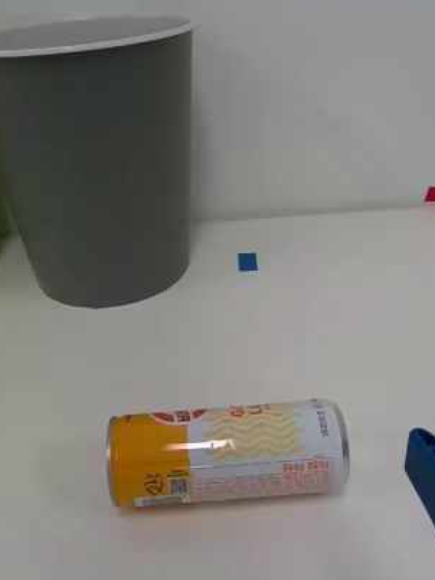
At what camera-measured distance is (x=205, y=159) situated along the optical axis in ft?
2.10

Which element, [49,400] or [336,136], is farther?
[336,136]

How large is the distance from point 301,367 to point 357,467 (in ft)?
0.33

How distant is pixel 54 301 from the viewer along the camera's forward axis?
53.6 centimetres

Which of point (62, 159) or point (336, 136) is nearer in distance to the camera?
point (62, 159)

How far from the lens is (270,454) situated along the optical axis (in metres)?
0.31

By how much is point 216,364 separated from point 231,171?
0.28m

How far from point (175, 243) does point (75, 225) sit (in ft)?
0.33

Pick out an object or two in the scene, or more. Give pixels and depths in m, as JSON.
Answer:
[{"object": "can", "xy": [228, 454], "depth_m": 0.310}]

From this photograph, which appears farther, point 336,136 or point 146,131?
point 336,136

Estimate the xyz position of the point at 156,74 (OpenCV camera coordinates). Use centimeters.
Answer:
(-4.6, -16.3, 42.5)

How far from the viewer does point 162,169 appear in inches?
18.77

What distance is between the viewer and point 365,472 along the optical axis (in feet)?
1.15

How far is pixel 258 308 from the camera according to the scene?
1.673 feet

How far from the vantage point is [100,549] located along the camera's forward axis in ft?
1.02

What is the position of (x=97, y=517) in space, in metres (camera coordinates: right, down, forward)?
(-0.071, 0.134, 0.329)

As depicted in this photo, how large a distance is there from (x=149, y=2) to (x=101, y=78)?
202 mm

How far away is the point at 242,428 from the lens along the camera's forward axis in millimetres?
317
